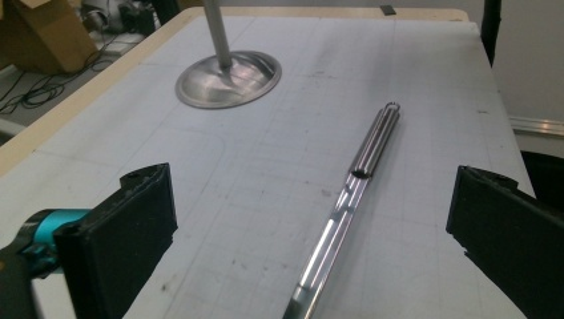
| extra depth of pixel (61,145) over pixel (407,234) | 11.6 cm |
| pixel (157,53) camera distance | 48.0 cm |
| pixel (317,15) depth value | 54.5 cm |
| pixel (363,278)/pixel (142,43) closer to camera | pixel (363,278) |
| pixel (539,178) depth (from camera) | 33.3 cm |
